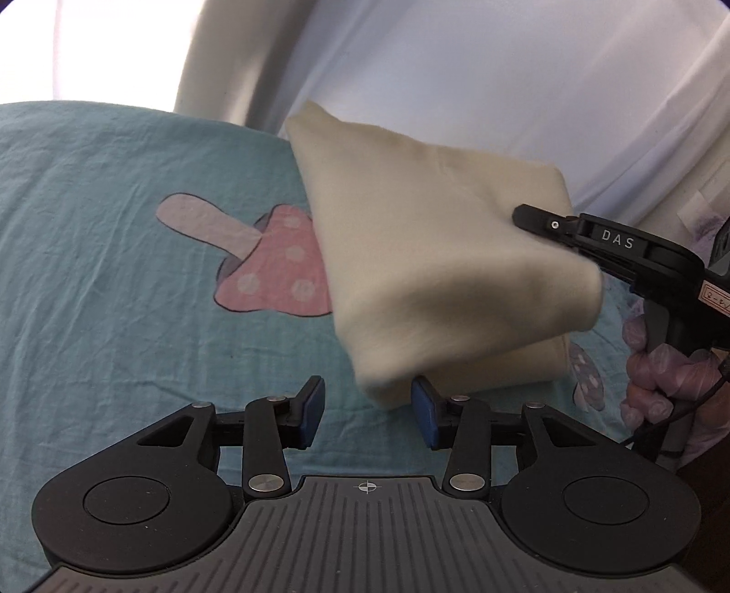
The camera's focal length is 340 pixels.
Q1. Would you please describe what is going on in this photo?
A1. A folded cream cloth lies on a blue covering printed with spotted mushrooms, and part of the cloth is being lifted. A hand at the right holds a black gripping tool against the cloth, while another black gripper with two jaws is in the foreground. Pale, draped fabric hangs in the background.

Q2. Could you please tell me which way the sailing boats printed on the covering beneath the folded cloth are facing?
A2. The prints are mushrooms, not boats.

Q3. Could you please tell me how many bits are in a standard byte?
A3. Eight bits

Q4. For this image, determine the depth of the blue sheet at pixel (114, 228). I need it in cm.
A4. 17.6 centimetres

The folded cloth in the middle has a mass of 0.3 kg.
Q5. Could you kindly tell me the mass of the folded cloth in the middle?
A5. 0.3 kg

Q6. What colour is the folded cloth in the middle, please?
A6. The folded cloth is cream.

